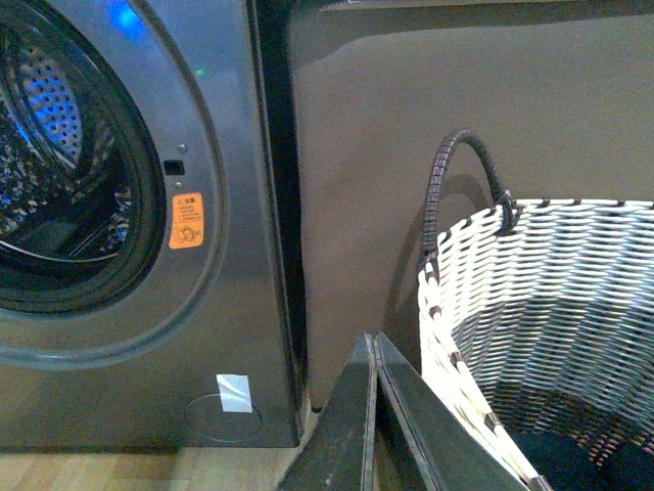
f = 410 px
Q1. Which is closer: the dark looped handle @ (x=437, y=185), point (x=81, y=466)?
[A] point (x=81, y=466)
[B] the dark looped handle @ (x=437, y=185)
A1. [B]

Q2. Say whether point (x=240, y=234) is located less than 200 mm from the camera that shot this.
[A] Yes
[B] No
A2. [B]

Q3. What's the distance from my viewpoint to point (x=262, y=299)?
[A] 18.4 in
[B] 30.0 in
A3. [A]

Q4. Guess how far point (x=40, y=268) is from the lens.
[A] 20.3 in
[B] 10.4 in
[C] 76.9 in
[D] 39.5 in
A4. [A]

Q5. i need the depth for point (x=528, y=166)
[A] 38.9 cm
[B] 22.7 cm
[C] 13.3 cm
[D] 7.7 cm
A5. [A]

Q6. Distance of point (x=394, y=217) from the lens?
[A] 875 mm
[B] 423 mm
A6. [B]

